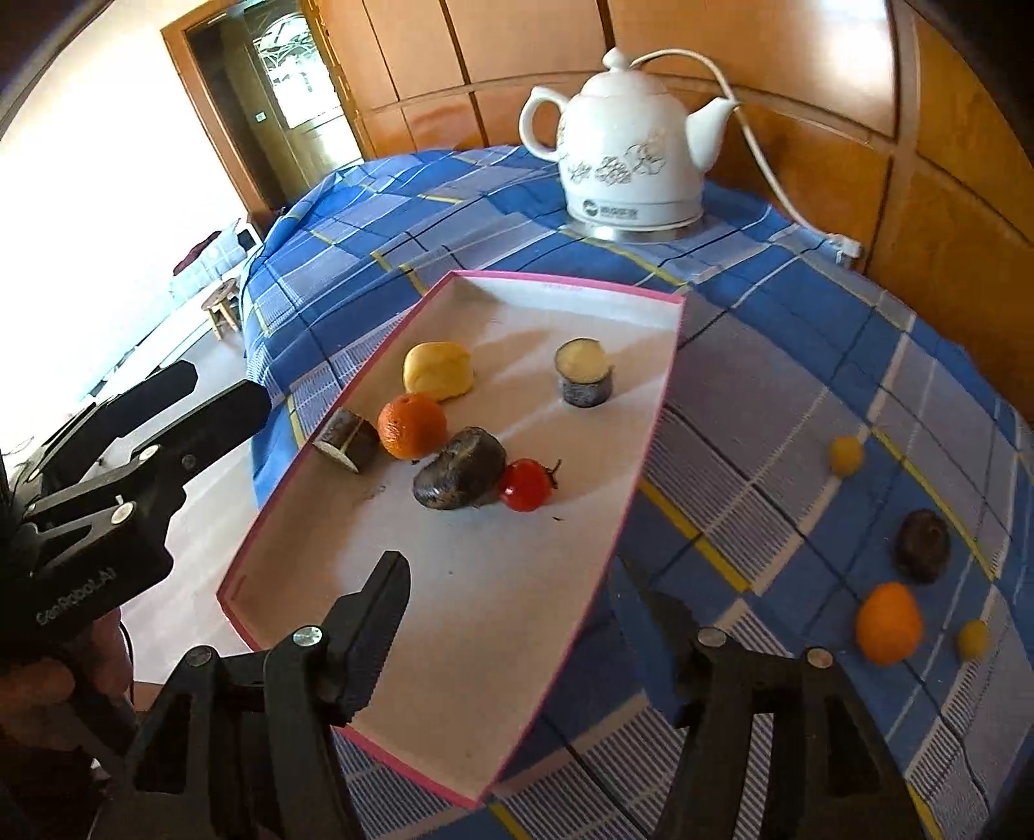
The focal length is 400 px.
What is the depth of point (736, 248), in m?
0.30
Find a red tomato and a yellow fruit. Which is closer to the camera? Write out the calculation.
Red tomato: pixel (527, 485), depth: about 18.5 cm
Yellow fruit: pixel (440, 370), depth: about 24.2 cm
Comparison: 18.5 < 24.2
Closer to the camera: red tomato
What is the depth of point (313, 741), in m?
0.04
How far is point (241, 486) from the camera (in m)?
1.04
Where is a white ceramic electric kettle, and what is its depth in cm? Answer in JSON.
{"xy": [631, 149], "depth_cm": 25.4}
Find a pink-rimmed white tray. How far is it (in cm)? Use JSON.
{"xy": [582, 285], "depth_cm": 25.6}
